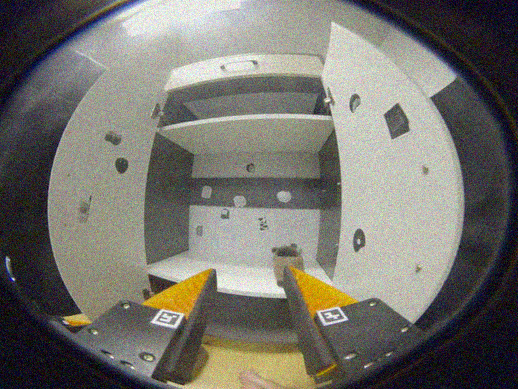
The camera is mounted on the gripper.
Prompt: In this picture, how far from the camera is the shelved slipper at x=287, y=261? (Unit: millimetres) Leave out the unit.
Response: 346

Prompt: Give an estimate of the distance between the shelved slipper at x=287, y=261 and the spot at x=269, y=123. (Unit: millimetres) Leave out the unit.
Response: 377

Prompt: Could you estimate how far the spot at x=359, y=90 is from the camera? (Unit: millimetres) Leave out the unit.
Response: 184

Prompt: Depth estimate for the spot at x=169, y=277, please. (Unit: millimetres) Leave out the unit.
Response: 352

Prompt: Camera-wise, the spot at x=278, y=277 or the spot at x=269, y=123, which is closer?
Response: spot at x=278, y=277

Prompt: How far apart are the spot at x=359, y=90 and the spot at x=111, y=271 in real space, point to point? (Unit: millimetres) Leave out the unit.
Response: 595

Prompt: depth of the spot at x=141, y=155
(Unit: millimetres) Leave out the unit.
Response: 349

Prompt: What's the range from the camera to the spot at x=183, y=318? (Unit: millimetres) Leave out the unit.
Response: 57

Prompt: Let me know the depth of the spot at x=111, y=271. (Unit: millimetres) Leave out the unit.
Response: 229

